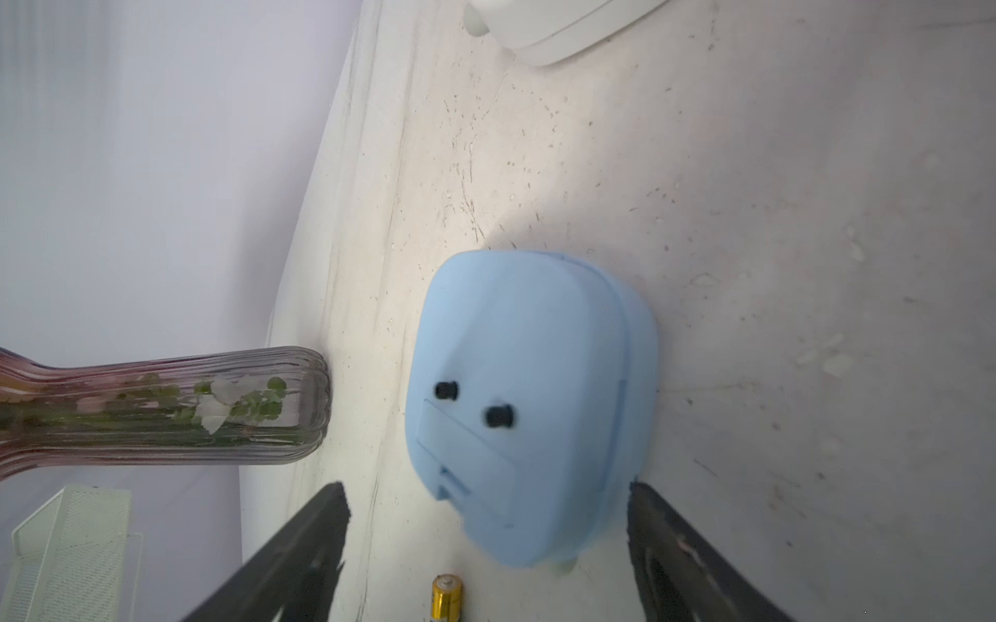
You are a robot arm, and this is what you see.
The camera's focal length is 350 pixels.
[request] From the wrist camera view, is the blue alarm clock at (528, 403) on the gripper's left side? (yes/no)
[reply] No.
[request] Along the approach vector, what's the offset from the TCP to the blue alarm clock at (528, 403) (centimeters)? Tell me briefly.
[reply] About 1.7 cm, forward only.
